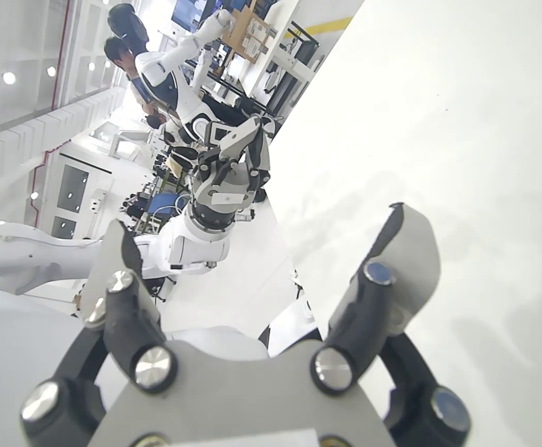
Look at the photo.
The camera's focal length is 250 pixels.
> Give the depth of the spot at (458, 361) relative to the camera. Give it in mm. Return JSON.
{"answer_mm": 191}
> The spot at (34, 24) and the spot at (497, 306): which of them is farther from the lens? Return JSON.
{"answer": "spot at (34, 24)"}
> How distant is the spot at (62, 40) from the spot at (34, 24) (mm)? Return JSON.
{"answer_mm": 596}
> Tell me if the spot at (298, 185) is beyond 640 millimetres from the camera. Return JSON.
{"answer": false}
